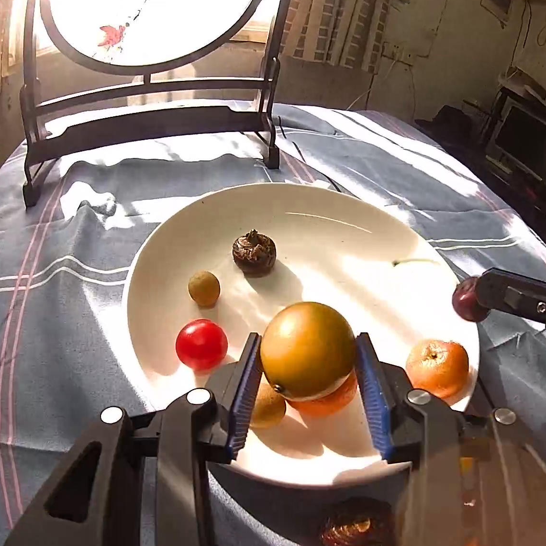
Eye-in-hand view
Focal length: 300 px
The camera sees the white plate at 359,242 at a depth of 0.277 m.
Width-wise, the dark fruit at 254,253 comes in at 0.034 m.
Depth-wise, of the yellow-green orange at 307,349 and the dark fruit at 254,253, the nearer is the yellow-green orange.
